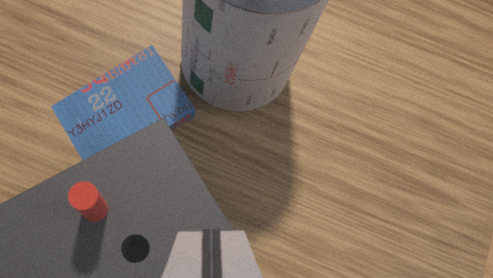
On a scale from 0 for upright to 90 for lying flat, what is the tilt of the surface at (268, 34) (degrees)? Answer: 0
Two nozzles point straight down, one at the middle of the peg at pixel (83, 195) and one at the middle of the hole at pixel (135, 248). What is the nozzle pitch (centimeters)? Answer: 2.8
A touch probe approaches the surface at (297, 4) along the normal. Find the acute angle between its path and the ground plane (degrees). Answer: 44
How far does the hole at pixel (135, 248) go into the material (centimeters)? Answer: 1.6
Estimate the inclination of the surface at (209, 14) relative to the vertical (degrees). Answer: 0
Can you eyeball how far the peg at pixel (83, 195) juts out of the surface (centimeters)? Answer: 2.9
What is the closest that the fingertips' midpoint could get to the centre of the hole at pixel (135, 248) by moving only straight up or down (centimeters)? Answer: 3.1
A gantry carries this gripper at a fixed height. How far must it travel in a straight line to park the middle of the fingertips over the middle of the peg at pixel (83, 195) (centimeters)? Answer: 5.7
